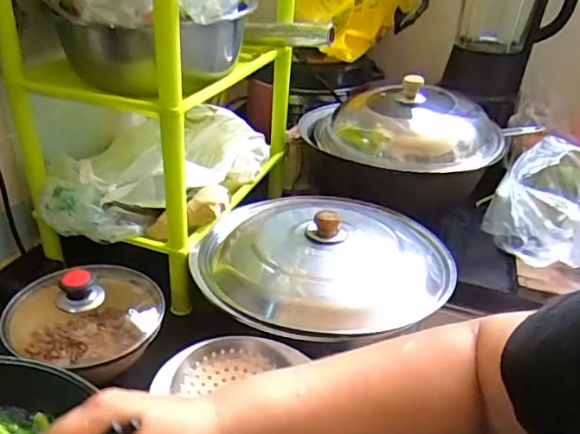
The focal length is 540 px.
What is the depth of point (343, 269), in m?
0.699
